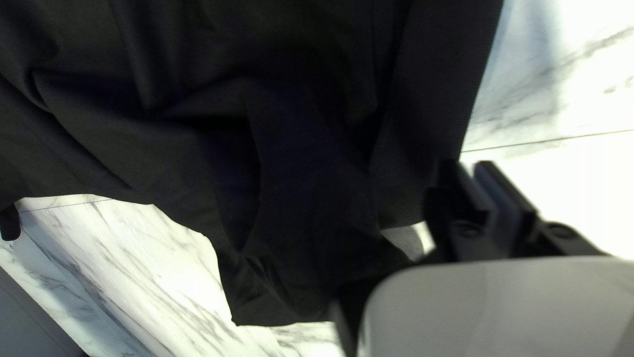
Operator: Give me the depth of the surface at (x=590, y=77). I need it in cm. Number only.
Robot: 14.9
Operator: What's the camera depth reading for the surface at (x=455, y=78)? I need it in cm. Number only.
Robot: 15.0
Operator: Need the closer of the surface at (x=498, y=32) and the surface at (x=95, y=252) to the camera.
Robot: surface at (x=498, y=32)
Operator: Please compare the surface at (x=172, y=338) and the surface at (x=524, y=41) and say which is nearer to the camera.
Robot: surface at (x=524, y=41)
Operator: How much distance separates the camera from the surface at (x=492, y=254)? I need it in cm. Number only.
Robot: 10.4
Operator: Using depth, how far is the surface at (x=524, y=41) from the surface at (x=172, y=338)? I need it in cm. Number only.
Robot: 48.9
